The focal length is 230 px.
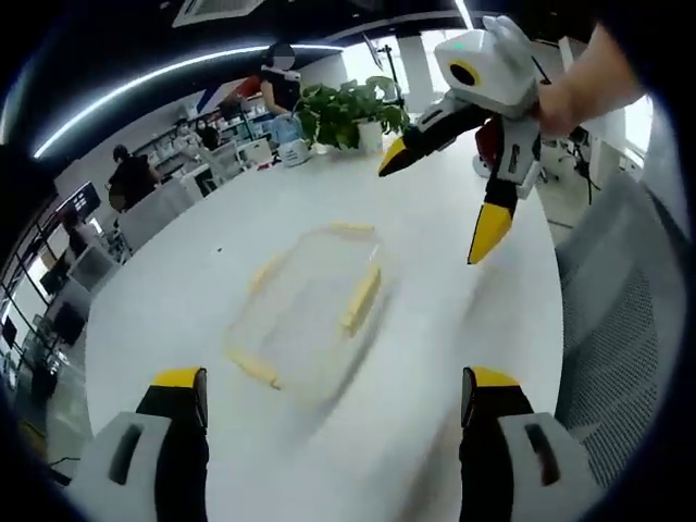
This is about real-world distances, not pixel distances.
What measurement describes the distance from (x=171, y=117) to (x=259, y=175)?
17.635 ft

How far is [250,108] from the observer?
3782mm

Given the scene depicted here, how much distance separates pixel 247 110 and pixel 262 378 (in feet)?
15.569

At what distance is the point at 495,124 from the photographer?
6.17 inches

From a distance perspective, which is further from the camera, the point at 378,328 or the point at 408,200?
the point at 408,200

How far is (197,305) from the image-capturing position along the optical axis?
32.6cm

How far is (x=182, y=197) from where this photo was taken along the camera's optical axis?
3.475ft

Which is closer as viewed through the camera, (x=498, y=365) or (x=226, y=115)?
(x=498, y=365)

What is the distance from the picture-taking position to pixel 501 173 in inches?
5.25

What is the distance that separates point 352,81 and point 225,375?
32.81 inches

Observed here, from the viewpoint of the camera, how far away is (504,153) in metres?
0.130

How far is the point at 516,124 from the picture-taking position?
0.390 feet

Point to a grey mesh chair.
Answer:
(620,326)

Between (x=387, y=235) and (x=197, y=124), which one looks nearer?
(x=387, y=235)

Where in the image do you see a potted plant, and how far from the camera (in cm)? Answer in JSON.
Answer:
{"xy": [348, 110], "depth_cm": 58.7}

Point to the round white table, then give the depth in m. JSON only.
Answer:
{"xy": [163, 295], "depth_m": 0.377}

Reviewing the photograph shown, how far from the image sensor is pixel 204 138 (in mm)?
3487

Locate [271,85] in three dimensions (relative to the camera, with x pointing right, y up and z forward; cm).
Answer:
(-53.3, 131.2, 125.9)

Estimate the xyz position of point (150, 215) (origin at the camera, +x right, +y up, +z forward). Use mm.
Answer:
(-1099, 271, 947)

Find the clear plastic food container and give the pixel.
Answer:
(310,309)

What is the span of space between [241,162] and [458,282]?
3098mm
